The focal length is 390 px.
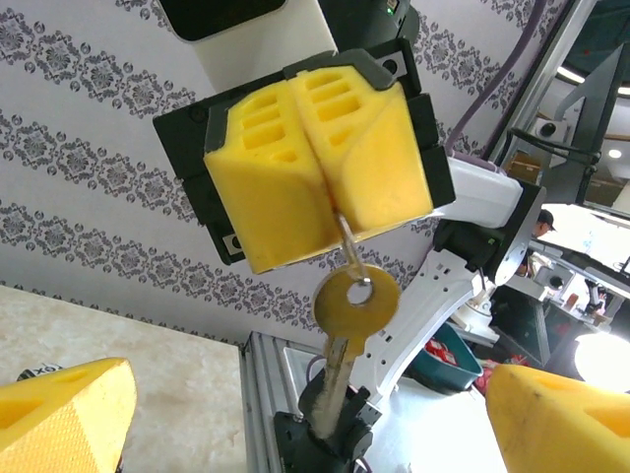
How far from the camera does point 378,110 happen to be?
85 mm

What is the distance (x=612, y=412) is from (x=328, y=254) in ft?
2.21

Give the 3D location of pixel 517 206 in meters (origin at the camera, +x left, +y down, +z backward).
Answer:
(-0.226, -0.036, -0.417)

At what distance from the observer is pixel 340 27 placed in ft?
0.67

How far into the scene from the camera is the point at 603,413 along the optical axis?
7.1 cm

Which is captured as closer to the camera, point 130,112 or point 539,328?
point 130,112

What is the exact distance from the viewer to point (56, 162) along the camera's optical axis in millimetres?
590

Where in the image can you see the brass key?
[356,301]

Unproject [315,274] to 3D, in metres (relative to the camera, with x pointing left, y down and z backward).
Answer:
(-0.014, 0.067, -0.752)

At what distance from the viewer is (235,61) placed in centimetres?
15.0

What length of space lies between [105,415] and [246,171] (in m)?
0.06

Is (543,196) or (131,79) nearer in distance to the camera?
(543,196)

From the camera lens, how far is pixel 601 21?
2.99 meters

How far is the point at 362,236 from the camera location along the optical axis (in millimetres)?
82

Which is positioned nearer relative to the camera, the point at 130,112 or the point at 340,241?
the point at 340,241

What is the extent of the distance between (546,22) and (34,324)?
3.136 ft

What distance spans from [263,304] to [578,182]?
0.56m

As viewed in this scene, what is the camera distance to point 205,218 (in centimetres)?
15.4
